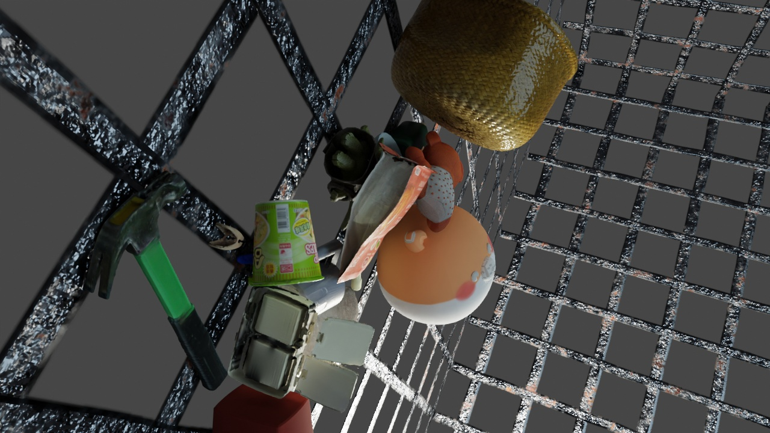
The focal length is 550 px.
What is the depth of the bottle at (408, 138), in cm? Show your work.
Edge pixels: (396, 144), (426, 127)
True size across the view ≈ 7.1 cm
Size in pixels = √((426 − 396)² + (144 − 127)²) = 34 px
Depth = focal length × true size ÷ size in pixels = 550 × 7.1 ÷ 34 = 114.9 cm
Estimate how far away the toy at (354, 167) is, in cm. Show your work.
Edge pixels: (350, 127), (350, 200)
True size across the view ≈ 11.8 cm
Size in pixels = 200 − 127 = 73 px
Depth = focal length × true size ÷ size in pixels = 550 × 11.8 ÷ 73 = 88.9 cm
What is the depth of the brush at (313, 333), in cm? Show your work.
Edge pixels: (251, 328), (370, 328)
True size across the view ≈ 20.1 cm
Size in pixels = 370 − 251 = 119 px
Depth = focal length × true size ÷ size in pixels = 550 × 20.1 ÷ 119 = 92.9 cm
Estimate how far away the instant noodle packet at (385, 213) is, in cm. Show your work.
Edge pixels: (405, 157), (342, 283)
True size across the view ≈ 22.7 cm
Size in pixels = √((405 − 342)² + (283 − 157)²) = 141 px
Depth = focal length × true size ÷ size in pixels = 550 × 22.7 ÷ 141 = 88.5 cm
